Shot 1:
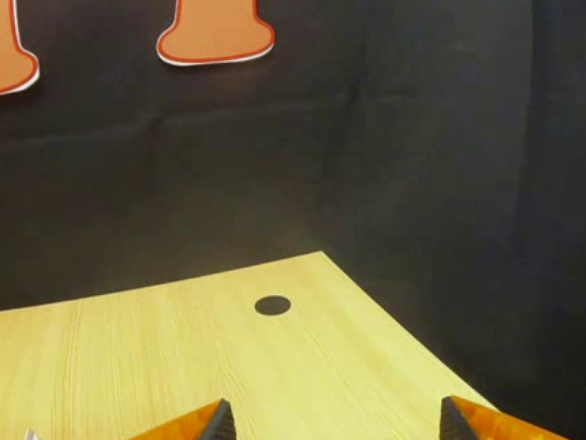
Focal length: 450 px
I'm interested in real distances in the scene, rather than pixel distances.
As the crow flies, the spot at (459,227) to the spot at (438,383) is thirty-seven centimetres.
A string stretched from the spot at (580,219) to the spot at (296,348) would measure forty-seven centimetres.
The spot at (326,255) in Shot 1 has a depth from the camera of eighty centimetres.
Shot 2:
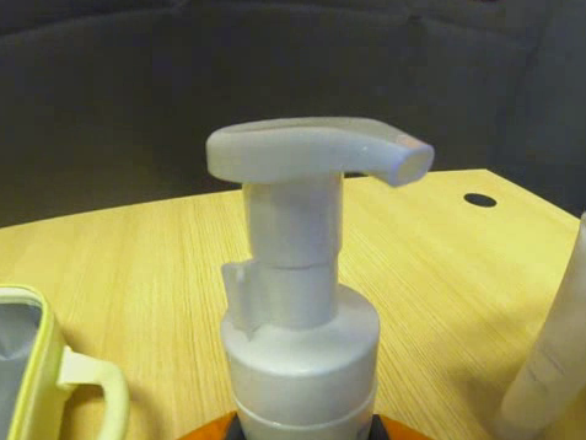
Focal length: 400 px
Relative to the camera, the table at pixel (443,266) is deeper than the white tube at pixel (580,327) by twenty-seven centimetres.
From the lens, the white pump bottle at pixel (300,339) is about ten centimetres away.
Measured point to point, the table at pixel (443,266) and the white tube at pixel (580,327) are twenty-seven centimetres apart.
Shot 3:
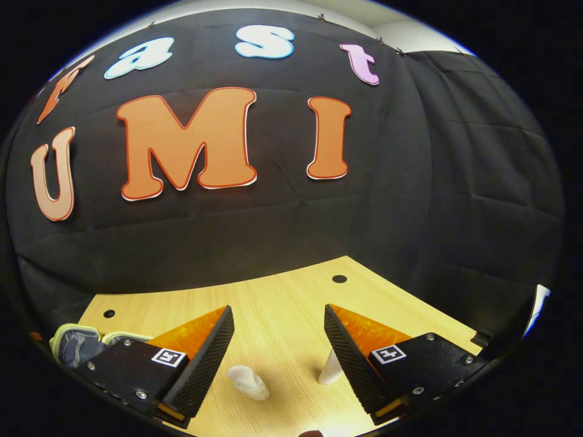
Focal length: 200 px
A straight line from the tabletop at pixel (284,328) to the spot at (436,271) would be seventy-three centimetres long.
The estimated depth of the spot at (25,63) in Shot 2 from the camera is thirty-nine centimetres.
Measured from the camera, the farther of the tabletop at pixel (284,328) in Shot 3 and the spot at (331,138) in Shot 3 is the spot at (331,138) in Shot 3.
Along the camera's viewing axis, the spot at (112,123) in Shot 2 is fifty centimetres out.
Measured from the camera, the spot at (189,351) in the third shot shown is seven centimetres away.
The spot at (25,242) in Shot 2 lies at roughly forty-nine centimetres from the camera.
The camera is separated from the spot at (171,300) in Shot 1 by sixty-five centimetres.
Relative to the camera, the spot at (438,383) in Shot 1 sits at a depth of forty-three centimetres.
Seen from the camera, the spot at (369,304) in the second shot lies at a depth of eleven centimetres.
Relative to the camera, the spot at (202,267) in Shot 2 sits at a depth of forty-four centimetres.
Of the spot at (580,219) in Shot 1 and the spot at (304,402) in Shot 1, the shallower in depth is the spot at (304,402) in Shot 1.
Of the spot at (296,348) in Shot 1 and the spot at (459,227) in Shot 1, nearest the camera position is the spot at (296,348) in Shot 1.
